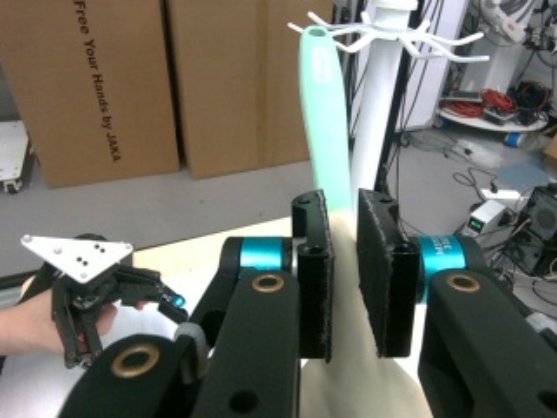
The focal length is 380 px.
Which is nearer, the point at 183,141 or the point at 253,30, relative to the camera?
the point at 253,30

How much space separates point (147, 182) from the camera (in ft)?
6.301

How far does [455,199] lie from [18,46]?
2010mm

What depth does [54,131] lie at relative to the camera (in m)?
1.656

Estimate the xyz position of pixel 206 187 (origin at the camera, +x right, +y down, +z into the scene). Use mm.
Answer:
(-356, -108, 1909)

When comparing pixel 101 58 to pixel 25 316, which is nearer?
pixel 25 316

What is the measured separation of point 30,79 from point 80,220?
0.581 metres

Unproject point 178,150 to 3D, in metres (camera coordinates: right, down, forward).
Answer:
(-0.529, -0.310, 2.049)

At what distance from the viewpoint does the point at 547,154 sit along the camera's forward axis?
2.206 m

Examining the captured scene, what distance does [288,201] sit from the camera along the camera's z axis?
6.039 feet

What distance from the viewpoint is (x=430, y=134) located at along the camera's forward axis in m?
2.503

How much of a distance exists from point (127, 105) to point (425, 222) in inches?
57.52

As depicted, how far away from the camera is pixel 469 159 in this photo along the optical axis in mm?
2269

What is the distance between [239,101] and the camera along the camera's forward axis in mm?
1787

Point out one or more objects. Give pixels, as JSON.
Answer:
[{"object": "handle", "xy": [322, 112]}, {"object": "hooks", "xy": [383, 33]}]

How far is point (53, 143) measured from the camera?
1682 millimetres

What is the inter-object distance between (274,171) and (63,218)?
1.001m

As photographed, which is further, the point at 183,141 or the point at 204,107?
the point at 183,141
